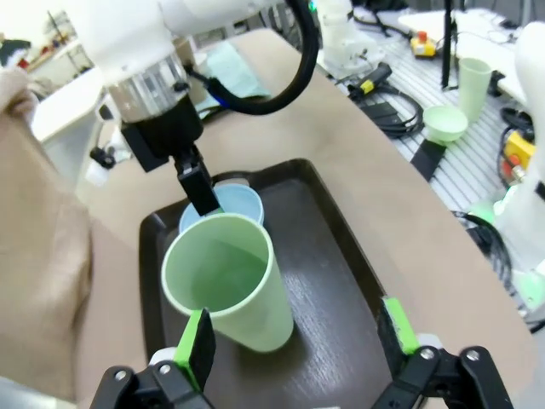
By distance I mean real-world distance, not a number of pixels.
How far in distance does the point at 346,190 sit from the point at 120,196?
42.1 cm

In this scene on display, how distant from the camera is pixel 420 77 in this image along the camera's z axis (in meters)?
0.85

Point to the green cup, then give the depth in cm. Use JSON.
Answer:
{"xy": [225, 285], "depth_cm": 29.3}

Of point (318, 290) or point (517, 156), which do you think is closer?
point (318, 290)

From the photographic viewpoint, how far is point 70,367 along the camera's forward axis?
0.35m

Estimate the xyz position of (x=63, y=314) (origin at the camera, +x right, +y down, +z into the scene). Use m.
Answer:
(-0.306, 0.155, 0.366)

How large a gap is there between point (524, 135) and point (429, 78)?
424mm

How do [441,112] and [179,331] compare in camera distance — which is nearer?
[179,331]

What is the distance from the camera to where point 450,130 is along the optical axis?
61.3 centimetres

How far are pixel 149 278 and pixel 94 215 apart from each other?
23.5cm

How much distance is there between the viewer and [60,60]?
3.00m

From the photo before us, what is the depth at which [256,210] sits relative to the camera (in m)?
0.39

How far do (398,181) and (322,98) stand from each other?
27.1cm

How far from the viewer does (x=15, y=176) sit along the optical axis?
33.9cm

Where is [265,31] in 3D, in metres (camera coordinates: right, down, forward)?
(-0.022, -0.619, 0.957)

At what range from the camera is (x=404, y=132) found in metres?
0.70

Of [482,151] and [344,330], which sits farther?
[482,151]

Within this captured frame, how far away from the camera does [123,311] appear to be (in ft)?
1.30

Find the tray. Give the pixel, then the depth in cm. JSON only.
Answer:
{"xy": [341, 255], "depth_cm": 38.0}
